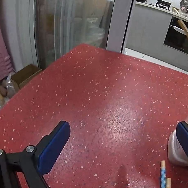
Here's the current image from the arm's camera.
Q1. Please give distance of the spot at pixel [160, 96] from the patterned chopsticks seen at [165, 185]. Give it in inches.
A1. ~9.3 in

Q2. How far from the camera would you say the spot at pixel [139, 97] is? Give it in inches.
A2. Estimated at 12.1 in.

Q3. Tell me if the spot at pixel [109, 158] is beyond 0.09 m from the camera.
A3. yes

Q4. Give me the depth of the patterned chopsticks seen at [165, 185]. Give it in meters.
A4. 0.143 m.

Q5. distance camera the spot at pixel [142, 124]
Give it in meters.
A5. Close to 0.246 m.

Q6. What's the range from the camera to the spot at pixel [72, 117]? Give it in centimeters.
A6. Somewhere near 25.7 cm.

